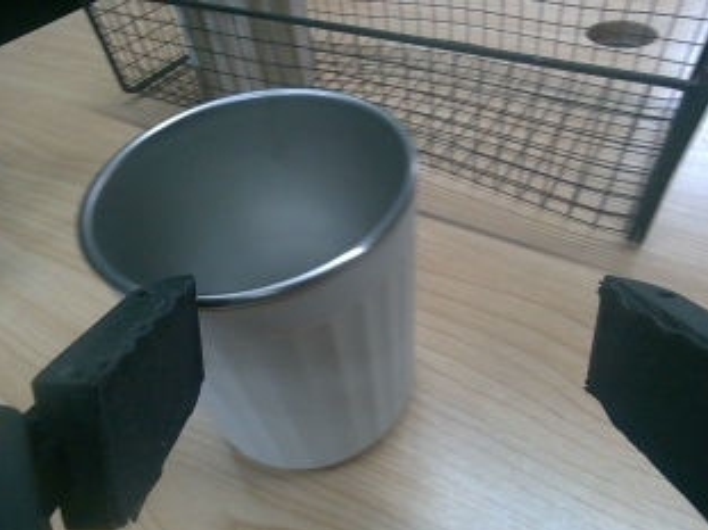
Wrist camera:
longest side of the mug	0.120 metres.
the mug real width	0.076 metres.
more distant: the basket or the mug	The basket.
